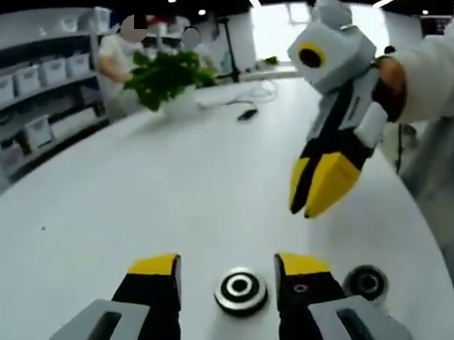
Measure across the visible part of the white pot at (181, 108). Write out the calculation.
True size ≈ 13.0 cm
Edges: (167, 117), (195, 98)
Size in pixels = √((195 - 167)² + (117 - 98)²) = 34 px
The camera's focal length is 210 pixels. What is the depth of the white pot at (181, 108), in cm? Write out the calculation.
Distance from the camera = focal length · true size / size in pixels = 210 · 13.0 / 34 = 80.3 cm
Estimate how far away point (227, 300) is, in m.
0.13
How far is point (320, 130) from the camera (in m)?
0.17
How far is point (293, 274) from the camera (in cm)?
8.1
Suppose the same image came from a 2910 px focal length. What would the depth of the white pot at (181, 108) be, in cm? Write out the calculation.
Distance from the camera = focal length · true size / size in pixels = 2910 · 13.0 / 34 = 1112.6 cm
